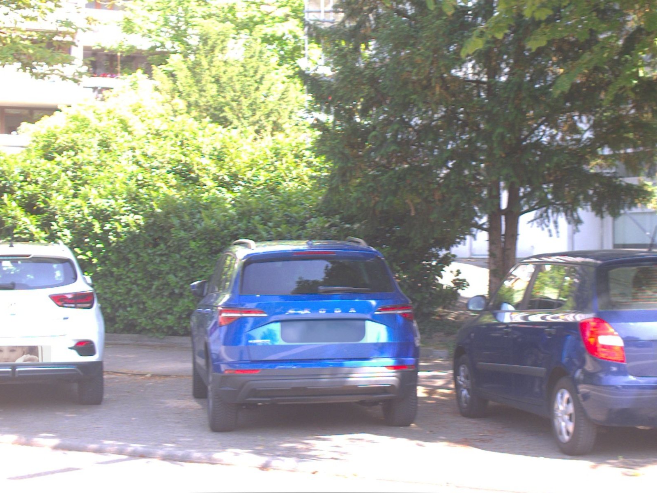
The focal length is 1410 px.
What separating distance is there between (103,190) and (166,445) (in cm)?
1082

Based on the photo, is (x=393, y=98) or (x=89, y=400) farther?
(x=393, y=98)

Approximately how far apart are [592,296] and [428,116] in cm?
637

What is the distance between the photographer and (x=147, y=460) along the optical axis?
422 inches

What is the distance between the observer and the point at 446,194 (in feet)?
57.9

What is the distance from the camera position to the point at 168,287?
2033cm

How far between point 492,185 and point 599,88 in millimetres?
1992

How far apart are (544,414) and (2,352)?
523cm

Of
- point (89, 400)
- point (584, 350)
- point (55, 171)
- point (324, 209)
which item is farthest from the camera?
point (55, 171)

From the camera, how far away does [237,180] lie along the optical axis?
23133mm

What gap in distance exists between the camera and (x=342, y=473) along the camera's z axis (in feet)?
32.5

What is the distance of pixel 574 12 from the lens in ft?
50.8

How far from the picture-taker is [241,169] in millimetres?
22887

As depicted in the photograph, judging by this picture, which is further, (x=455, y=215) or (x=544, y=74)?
(x=455, y=215)

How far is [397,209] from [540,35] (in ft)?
14.4

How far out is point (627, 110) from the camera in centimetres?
1584

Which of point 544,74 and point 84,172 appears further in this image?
point 84,172

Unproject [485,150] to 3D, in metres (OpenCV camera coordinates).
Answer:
(1.87, -1.14, 16.82)

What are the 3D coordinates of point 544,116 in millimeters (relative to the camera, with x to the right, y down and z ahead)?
(2405, -1434, 15723)

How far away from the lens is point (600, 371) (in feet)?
32.5

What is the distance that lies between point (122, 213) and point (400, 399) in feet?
34.0

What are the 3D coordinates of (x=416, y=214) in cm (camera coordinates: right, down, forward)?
(121, -44, 1933)

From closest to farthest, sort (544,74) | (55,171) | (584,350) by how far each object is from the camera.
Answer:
1. (584,350)
2. (544,74)
3. (55,171)
